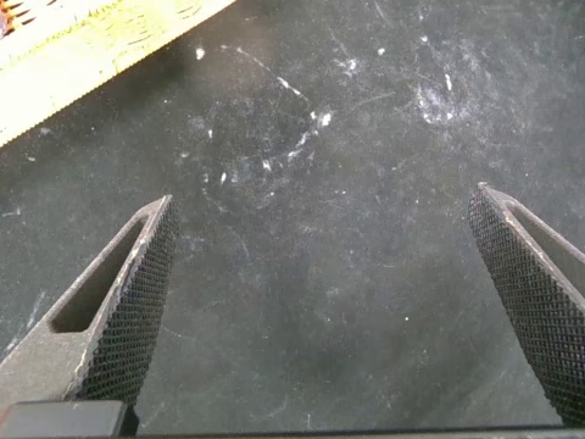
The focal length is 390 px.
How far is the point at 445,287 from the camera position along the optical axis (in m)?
0.27

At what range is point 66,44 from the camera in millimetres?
183

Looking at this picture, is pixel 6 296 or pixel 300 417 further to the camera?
pixel 300 417

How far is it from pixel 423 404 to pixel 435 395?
0.01 m

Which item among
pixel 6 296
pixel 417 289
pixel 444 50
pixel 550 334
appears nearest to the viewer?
pixel 550 334

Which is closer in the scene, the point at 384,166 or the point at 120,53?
the point at 120,53

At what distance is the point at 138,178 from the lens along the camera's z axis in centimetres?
23.4

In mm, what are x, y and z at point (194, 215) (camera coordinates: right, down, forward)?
(-60, -3, 239)

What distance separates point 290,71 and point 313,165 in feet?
0.21

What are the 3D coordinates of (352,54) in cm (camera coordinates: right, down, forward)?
(4.2, -11.5, 27.3)

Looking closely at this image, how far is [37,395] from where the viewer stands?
0.202ft

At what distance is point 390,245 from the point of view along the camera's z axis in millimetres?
264

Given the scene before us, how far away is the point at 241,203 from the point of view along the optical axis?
0.25m

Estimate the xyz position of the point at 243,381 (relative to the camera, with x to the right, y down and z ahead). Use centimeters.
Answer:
(-2.9, 9.7, 23.5)

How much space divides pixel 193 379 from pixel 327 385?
82 millimetres

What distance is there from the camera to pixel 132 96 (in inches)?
9.34

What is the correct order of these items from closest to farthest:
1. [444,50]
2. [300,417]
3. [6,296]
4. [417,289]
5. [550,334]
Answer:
[550,334]
[6,296]
[300,417]
[417,289]
[444,50]

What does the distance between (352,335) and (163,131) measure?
174 mm

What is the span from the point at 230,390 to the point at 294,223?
107 millimetres

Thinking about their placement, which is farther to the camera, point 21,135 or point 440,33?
point 440,33

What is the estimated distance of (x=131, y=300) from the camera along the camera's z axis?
83 mm

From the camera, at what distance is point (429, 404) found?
10.17 inches

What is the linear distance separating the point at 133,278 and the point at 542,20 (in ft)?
1.21
